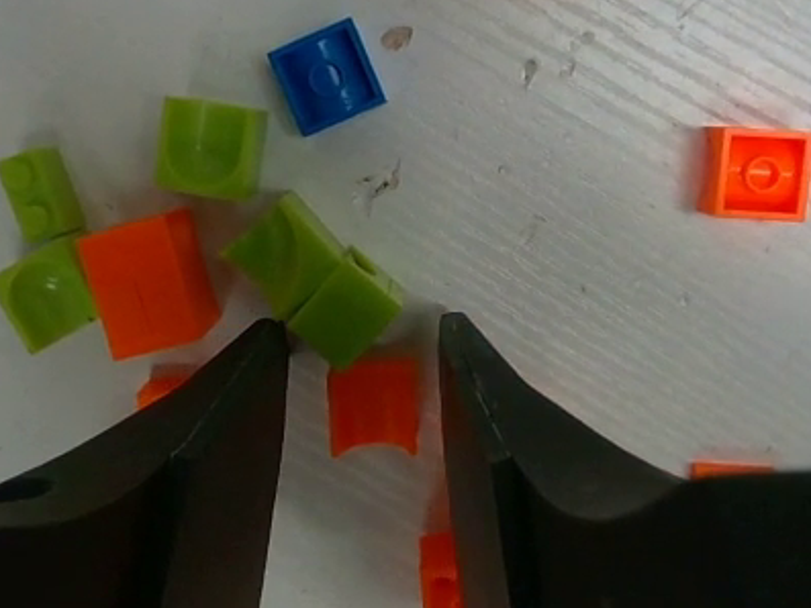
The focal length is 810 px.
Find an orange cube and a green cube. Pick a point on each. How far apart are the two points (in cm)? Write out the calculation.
Orange cube: at (376, 404), depth ~ 14.9 cm
Green cube: at (344, 305), depth ~ 13.9 cm
Gap in the image plane ~ 2.0 cm
Depth gap = 14.9 - 13.9 = 1.0 cm
Straight-line distance = sqrt(gap in the image plane**2 + depth gap**2) = sqrt(2.0**2 + 1.0**2) = 2.2 cm
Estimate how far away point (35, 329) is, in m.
0.14
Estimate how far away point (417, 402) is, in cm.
15.2
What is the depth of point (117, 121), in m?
0.15
